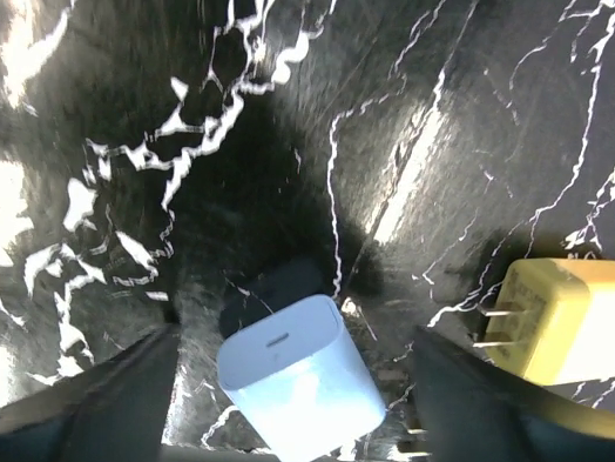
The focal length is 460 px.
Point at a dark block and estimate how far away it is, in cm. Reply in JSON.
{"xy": [271, 287], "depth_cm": 15.1}
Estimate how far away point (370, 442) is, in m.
0.20
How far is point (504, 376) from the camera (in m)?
0.10
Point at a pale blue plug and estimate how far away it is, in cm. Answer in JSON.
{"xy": [297, 396], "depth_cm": 13.8}
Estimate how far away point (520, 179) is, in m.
0.15
